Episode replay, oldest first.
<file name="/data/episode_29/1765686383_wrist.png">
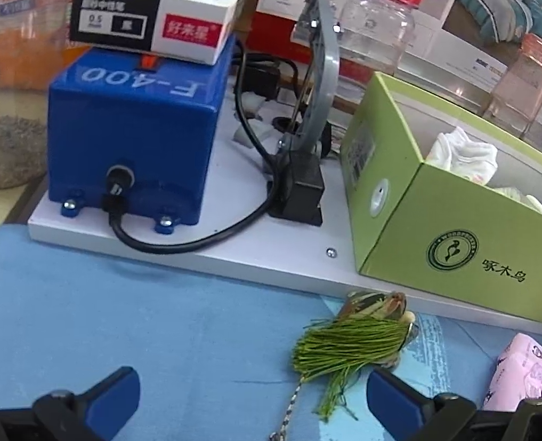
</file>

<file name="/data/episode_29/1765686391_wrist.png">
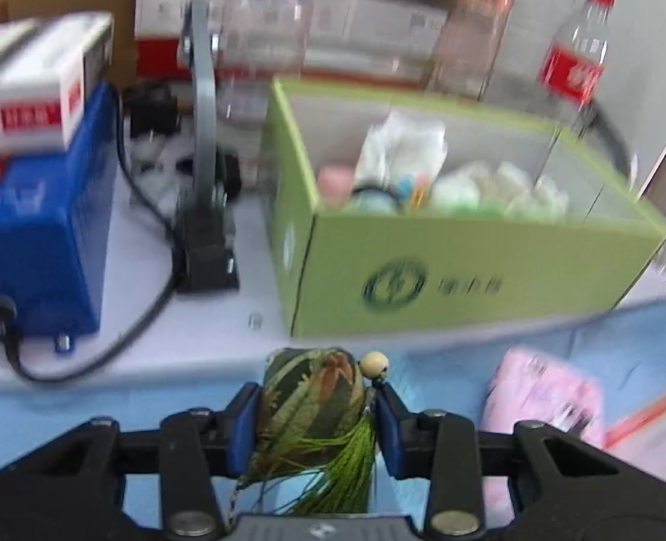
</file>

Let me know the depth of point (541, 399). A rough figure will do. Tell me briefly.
Estimated at 0.23 m.
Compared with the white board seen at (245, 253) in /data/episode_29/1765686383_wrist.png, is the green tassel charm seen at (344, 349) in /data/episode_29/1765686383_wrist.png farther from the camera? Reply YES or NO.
NO.
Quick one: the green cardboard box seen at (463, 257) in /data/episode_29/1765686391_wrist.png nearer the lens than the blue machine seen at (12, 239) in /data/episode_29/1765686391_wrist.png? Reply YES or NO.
NO.
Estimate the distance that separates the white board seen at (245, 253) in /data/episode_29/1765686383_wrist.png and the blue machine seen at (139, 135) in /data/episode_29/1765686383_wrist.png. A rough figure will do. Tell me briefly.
Close to 0.09 m.
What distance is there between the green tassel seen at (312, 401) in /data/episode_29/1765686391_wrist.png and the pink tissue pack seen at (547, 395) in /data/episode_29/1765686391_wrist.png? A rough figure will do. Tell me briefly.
approx 0.17 m
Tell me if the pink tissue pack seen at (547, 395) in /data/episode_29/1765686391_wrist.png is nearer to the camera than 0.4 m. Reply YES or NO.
YES.
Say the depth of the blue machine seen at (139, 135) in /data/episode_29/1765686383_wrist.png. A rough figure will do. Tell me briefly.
Its depth is about 0.20 m.
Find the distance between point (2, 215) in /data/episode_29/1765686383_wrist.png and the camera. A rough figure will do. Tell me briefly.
Estimated at 0.24 m.
